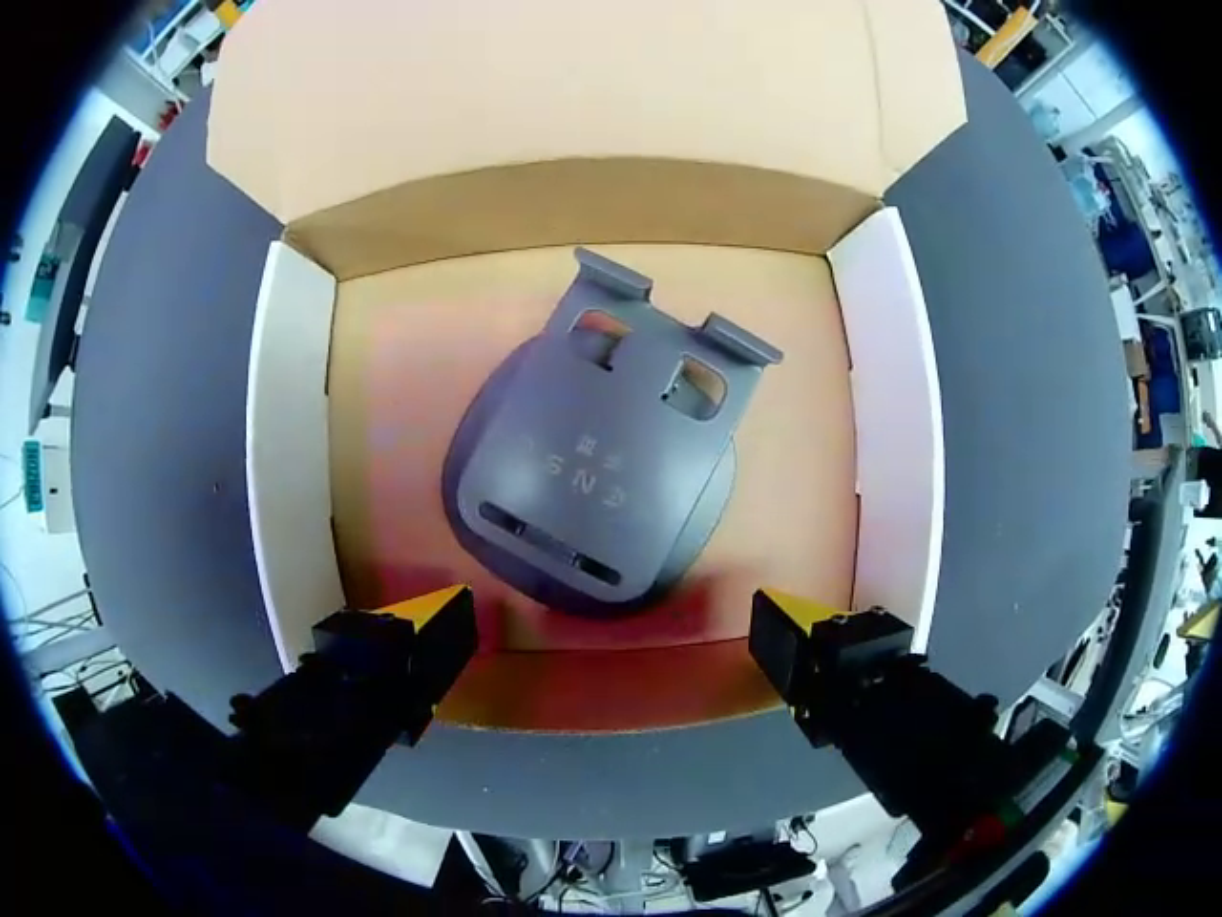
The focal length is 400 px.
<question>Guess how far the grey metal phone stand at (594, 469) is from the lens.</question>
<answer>It's roughly 3.9 inches from the lens.</answer>
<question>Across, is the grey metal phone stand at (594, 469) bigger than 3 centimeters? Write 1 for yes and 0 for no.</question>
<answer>1</answer>
